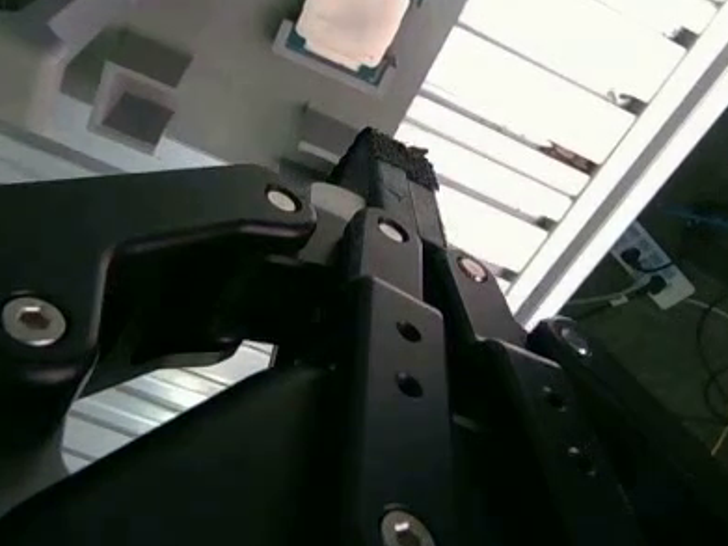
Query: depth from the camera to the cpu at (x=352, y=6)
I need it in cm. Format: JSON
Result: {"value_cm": 32.1}
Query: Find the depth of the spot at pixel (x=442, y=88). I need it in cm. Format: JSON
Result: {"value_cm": 36.6}
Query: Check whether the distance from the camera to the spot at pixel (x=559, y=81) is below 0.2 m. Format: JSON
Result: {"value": false}
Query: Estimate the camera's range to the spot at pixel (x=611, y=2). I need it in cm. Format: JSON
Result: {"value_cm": 34.1}
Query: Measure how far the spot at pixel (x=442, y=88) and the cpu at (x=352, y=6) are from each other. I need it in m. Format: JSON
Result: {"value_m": 0.068}
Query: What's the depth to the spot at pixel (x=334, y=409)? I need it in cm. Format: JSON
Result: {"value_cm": 8.4}
